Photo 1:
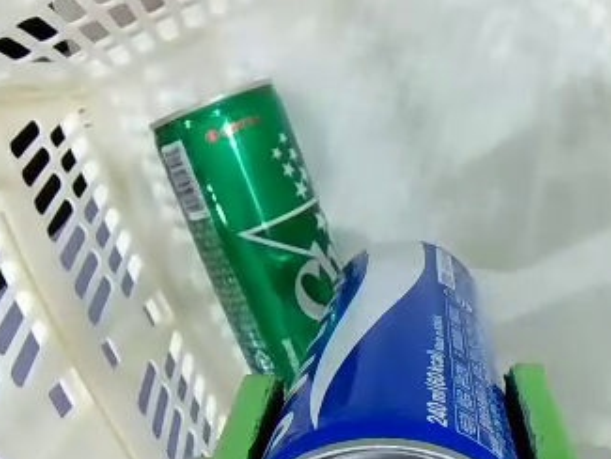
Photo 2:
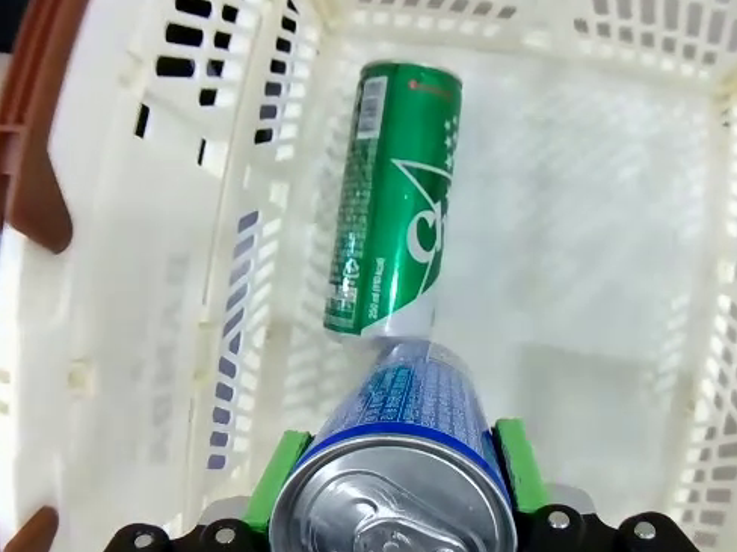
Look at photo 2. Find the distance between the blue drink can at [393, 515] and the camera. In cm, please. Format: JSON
{"estimate_cm": 10.6}

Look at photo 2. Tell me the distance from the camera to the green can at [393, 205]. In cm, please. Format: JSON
{"estimate_cm": 23.5}

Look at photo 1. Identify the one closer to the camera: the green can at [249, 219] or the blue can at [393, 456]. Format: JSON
{"estimate": "blue can"}

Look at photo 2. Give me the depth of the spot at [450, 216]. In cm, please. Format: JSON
{"estimate_cm": 28.3}

